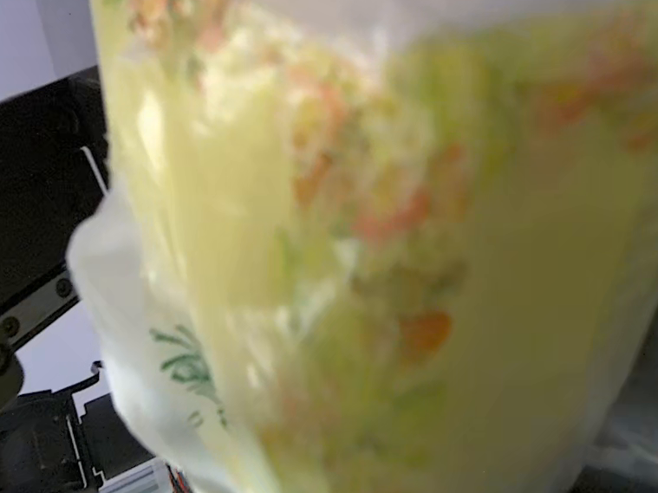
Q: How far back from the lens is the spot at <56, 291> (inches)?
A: The depth is 7 inches.
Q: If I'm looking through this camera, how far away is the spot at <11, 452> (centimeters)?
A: The depth is 45 centimeters.
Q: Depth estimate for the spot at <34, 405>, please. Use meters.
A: The depth is 0.48 meters.
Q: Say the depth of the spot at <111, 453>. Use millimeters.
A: 479 millimeters.
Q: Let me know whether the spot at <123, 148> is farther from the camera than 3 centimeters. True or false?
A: true
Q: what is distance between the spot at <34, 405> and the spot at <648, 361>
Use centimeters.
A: That's roughly 50 centimeters.
